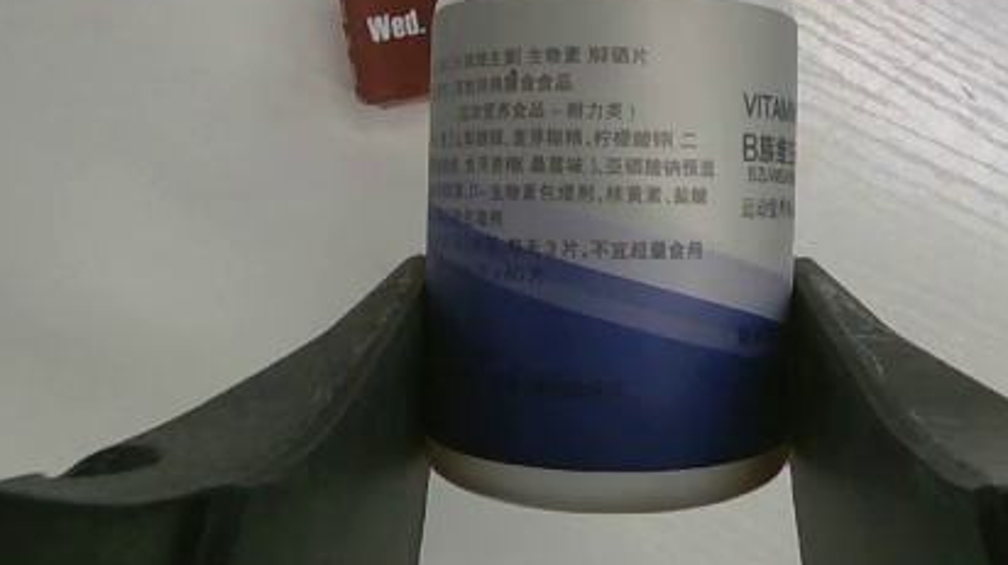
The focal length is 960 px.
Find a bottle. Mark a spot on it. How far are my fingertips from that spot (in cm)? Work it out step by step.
Where the fingertips would meet: at (617, 283), depth ≈ 14.9 cm
Bottle: at (612, 62), depth ≈ 11.1 cm
Forward = object depth - fingertip depth = 11.1 - 14.9 = -3.8 cm
Right of the fingertips ≈ 0.0 cm
Down from the fingertips ≈ -3.0 cm
Total distance = sqrt(forward^2 + right^2 + down^2) = sqrt((-3.8)^2 + 0.0^2 + (-3.0)^2) = 4.8 cm
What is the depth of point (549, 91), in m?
0.112
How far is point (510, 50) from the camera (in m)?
0.114
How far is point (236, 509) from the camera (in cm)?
6.8
